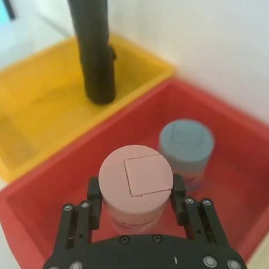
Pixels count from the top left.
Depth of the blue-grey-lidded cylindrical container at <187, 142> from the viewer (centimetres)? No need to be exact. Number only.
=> 22
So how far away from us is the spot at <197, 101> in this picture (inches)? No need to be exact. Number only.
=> 11
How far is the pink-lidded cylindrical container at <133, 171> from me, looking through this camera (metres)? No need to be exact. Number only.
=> 0.16
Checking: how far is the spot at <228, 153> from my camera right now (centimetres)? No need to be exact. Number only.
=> 29
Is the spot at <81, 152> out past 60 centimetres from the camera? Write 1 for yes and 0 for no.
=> 0
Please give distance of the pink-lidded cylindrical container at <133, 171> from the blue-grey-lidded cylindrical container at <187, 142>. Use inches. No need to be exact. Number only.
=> 3
